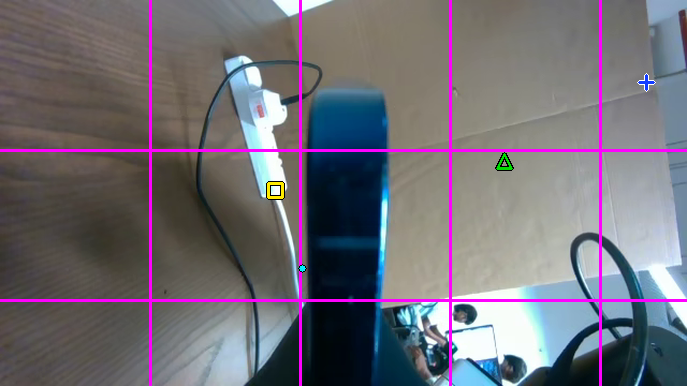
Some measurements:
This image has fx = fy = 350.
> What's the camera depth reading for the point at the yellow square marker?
20.7 inches
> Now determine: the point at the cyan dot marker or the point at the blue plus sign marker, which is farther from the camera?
The point at the blue plus sign marker
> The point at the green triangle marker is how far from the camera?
33.6 inches
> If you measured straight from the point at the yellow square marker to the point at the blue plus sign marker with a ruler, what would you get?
32.8 inches
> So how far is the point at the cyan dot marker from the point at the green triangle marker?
22.3 inches
